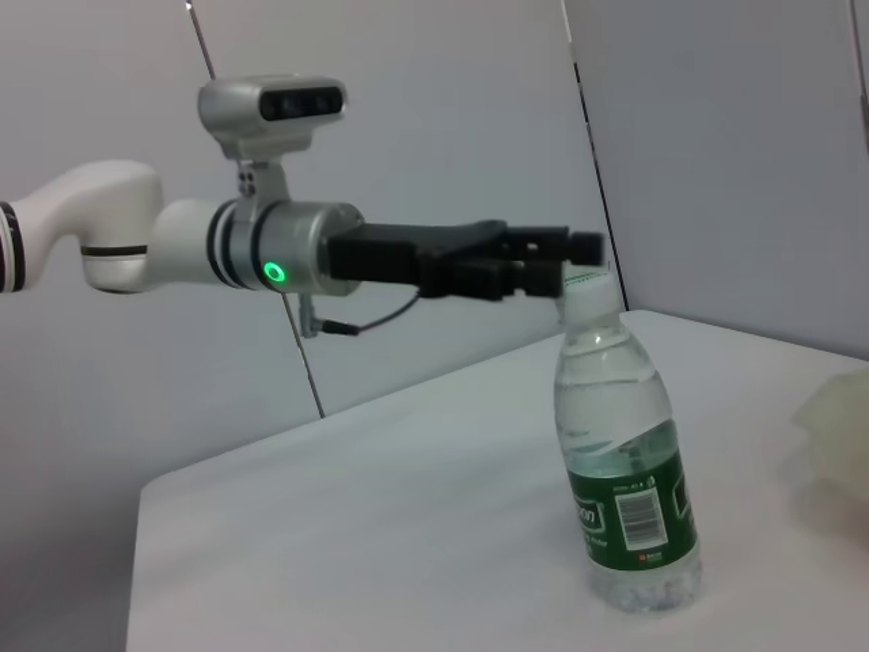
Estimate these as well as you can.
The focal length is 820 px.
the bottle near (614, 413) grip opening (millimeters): 58
